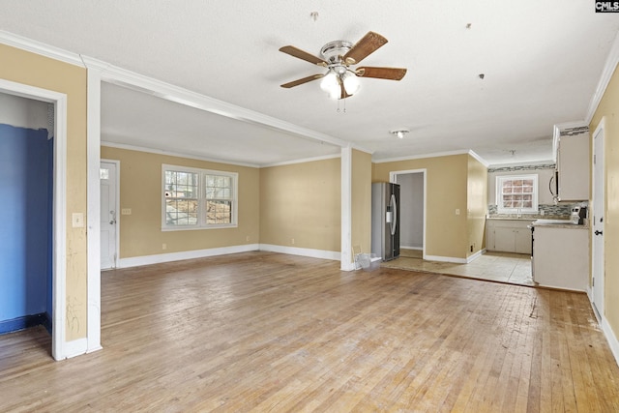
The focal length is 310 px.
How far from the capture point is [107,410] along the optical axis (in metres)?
1.84

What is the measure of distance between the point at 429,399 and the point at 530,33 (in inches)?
103

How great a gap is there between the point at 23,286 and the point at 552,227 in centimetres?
675

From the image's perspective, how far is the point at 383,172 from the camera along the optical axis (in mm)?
7887

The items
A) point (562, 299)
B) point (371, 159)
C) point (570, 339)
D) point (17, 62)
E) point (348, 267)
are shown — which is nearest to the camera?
point (17, 62)

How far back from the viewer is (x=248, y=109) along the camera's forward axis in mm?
4008

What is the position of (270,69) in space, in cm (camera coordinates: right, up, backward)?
(-36, 127, -284)

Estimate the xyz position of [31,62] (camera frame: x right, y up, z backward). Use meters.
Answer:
(-2.15, 1.11, -2.37)

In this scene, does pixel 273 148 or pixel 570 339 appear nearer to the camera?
pixel 570 339

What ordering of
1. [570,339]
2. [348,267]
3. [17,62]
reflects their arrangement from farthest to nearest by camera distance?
[348,267] → [570,339] → [17,62]

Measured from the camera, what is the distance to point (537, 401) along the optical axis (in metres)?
1.93

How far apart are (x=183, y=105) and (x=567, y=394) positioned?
449 cm

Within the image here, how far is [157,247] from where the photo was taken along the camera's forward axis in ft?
22.0

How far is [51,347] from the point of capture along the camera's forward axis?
2.63m

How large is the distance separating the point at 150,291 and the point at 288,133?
312cm

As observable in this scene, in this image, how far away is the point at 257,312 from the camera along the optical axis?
139 inches

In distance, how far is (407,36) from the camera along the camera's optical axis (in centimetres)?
228

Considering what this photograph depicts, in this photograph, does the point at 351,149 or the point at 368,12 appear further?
the point at 351,149

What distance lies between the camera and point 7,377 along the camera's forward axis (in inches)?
86.2

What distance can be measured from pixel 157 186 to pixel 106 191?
971 millimetres

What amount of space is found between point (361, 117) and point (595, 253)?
3392mm

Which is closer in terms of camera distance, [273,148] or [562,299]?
[562,299]

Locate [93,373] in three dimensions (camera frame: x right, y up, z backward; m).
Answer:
(-1.59, -1.23, -2.25)
